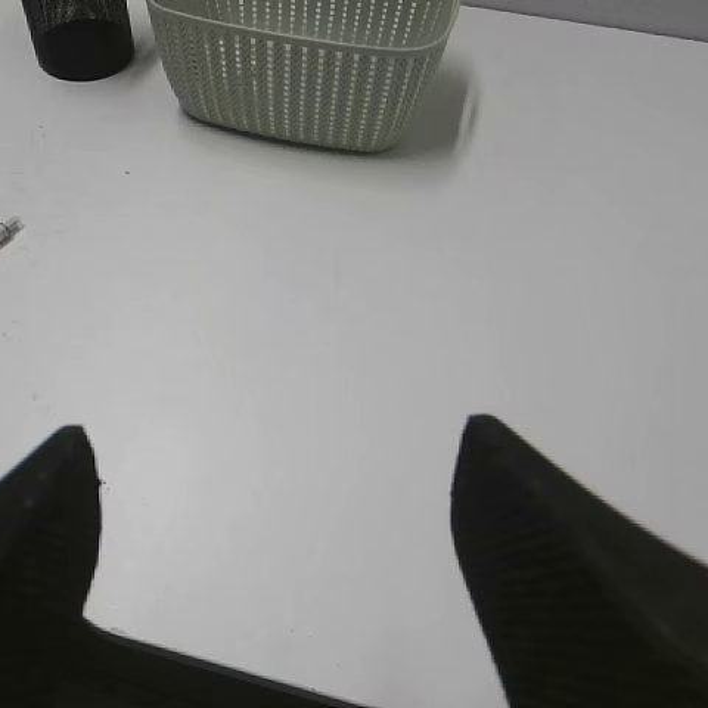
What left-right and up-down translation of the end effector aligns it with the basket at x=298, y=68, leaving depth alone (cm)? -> right 2.0 centimeters and up 3.2 centimeters
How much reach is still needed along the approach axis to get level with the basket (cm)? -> approx. 38.5 centimeters
